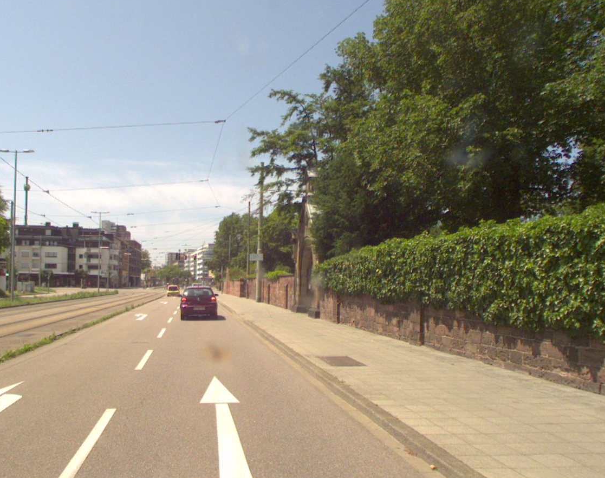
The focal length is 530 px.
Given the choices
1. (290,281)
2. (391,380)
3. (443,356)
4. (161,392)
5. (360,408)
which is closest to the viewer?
(360,408)

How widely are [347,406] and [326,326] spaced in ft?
36.0

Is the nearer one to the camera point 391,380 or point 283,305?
point 391,380

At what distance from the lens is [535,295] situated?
821 centimetres

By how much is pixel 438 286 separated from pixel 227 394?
19.3 ft

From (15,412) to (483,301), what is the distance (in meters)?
7.74

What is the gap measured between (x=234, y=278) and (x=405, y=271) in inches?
2093

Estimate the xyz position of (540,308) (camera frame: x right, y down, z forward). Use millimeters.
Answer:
(3328, 1015, 8273)

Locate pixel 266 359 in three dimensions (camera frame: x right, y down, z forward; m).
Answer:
(-0.77, 2.36, 10.27)

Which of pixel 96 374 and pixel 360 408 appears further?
pixel 96 374

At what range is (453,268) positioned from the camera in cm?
1056

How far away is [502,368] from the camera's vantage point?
9.12 m

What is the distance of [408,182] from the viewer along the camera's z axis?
15842 millimetres

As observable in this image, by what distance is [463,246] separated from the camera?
10153 millimetres

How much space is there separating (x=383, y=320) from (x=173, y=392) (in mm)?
8787

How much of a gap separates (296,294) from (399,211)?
8.09 metres

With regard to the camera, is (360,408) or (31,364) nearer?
(360,408)

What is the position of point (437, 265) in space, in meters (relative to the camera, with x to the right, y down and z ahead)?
(2.59, 0.57, 11.17)

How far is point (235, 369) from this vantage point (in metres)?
9.02

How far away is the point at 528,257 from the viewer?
8.43 meters

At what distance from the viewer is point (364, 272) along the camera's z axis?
50.6 ft

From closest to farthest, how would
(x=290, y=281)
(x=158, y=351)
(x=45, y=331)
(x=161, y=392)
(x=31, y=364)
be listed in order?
1. (x=161, y=392)
2. (x=31, y=364)
3. (x=158, y=351)
4. (x=45, y=331)
5. (x=290, y=281)

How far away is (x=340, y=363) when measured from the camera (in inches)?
372
